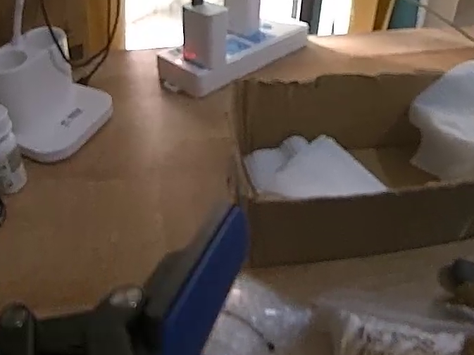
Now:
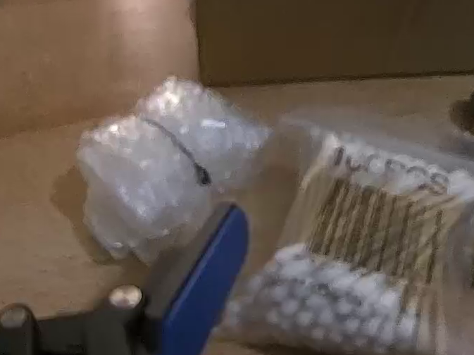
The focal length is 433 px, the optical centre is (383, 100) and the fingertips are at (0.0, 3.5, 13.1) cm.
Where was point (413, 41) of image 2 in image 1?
[408, 230]
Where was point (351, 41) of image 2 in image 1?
[362, 237]
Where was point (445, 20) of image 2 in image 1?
[431, 215]
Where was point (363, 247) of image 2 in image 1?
out of view
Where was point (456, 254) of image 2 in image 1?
out of view
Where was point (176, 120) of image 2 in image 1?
[248, 312]
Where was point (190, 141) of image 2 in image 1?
[260, 326]
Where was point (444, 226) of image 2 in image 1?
out of view
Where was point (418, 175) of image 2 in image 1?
[413, 341]
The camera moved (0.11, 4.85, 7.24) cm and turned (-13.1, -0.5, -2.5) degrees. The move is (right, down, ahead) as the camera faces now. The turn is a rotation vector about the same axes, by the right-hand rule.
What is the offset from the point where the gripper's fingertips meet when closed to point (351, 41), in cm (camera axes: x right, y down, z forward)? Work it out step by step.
Match in image 1: (362, 237)
Lens distortion: small
With the camera's turn undone = (362, 237) rotated by (13.1, 0.5, 2.5) degrees = (363, 133)
Shift in y = 133 - 41 = 92 px
Pixels from centre = 133 - 100 = 33 px
Depth = (focal length * move down - pixels from centre * move ahead) / shift = (433 * 4.85 - 33 * 7.24) / 92 = (2100.05 - 238.92) / 92 = 1861.13 / 92 = 20.2 cm
Right of the camera = (x - centre x) * depth / focal length = (351 - 383) * 20.2 / 433 = -1.5 cm
Down from the camera = (y - centre y) * depth / focal length = (41 - 100) * 20.2 / 433 = -2.8 cm
From the fingertips = (right, down, depth) - fingertips = (-1.5, -2.8, 20.2) - (0.0, 3.5, 13.1) = (-1.5, -6.3, 7.1) cm
Would closing now pinch that exact spot? no
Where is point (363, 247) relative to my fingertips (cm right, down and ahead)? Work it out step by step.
Match in image 1: out of view, so can't triangulate
Depth by eye: about 11.6 cm
Right of the camera: about -0.6 cm
Down from the camera: about 4.1 cm
From the fingertips = (right, down, depth) - fingertips = (-0.6, 4.1, 11.6) - (0.0, 3.5, 13.1) = (-0.6, 0.6, -1.5) cm
Would closing now pinch that exact spot? yes
